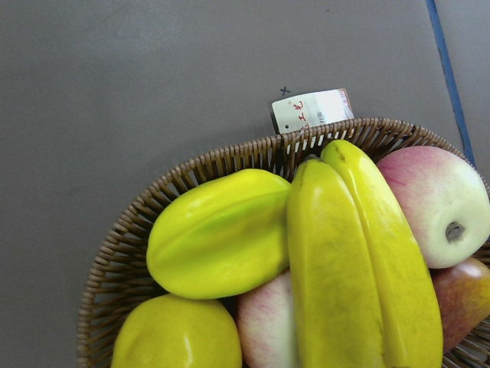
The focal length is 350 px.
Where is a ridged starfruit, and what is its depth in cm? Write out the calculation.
Location: (218, 234)
Endpoints: (216, 298), (219, 177)
Span in the image = √((219 − 216)² + (298 − 177)²) = 121 px
True span ≈ 7.2 cm
Depth = focal length × true span ÷ span in the image = 350 × 7.2 ÷ 121 = 20.8 cm
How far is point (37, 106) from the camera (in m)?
0.242
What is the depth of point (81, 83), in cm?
25.0
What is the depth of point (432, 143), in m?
0.267
